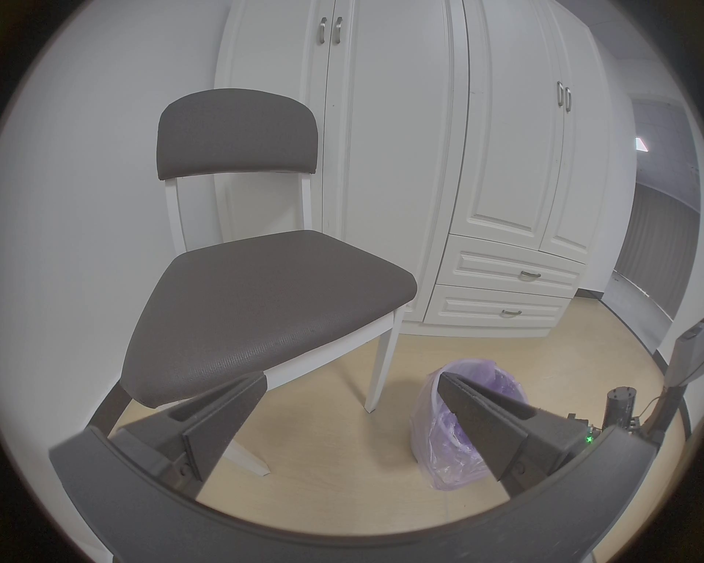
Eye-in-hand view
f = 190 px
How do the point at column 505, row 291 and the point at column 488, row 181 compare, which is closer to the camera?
The point at column 488, row 181 is the nearer one.
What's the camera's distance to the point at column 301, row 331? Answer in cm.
Approximately 17.2 cm.
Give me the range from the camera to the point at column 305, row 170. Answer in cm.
Maybe 45.3 cm.
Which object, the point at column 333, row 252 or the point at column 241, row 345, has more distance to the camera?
My answer is the point at column 333, row 252.
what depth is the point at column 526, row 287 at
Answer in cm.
About 59.9 cm.
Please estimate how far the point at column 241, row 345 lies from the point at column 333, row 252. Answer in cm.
My estimate is 23.9 cm.
